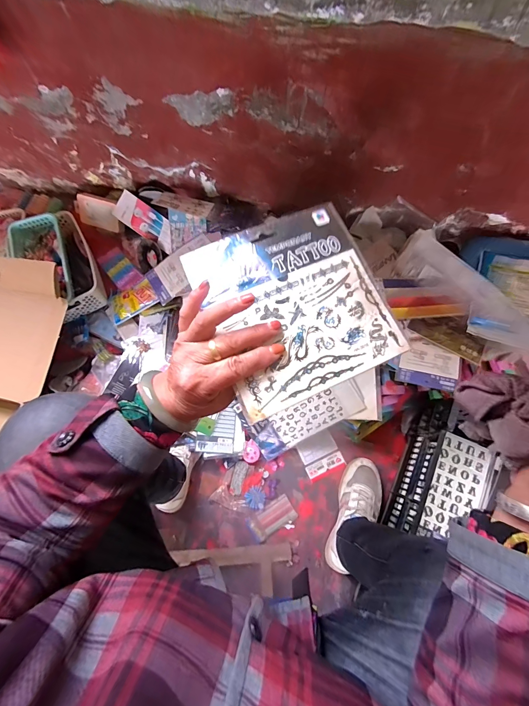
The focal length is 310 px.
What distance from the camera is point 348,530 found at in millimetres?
617

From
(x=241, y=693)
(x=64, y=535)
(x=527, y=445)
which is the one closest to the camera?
(x=241, y=693)

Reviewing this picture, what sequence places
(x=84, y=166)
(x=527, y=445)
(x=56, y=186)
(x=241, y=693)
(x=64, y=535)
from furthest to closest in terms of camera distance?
(x=56, y=186) → (x=84, y=166) → (x=64, y=535) → (x=527, y=445) → (x=241, y=693)

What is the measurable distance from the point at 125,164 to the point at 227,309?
0.786 meters

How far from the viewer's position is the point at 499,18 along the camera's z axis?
1.421 ft

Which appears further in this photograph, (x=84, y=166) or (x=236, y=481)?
(x=84, y=166)

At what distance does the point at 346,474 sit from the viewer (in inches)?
28.99

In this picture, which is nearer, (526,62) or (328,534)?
(526,62)

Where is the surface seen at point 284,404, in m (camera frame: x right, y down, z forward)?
(0.017, 0.043, 0.263)

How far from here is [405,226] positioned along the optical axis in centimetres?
81.8

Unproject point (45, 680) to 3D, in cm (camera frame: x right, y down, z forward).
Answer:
(-12.0, 17.9, 16.9)

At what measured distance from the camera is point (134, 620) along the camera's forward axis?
223mm

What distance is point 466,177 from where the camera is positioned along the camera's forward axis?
0.668m

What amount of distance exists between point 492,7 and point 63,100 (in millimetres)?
782

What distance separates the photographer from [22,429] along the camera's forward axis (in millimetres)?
343

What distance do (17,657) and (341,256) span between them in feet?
1.182

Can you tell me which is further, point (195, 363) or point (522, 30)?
point (522, 30)

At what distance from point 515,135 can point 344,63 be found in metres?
0.335

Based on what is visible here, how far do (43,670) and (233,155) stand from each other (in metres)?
0.840

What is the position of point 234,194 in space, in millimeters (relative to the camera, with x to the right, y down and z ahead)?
(-79, -426, 833)

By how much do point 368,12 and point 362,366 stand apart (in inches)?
21.11

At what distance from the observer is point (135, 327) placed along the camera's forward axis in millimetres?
827

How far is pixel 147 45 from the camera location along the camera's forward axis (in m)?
0.534
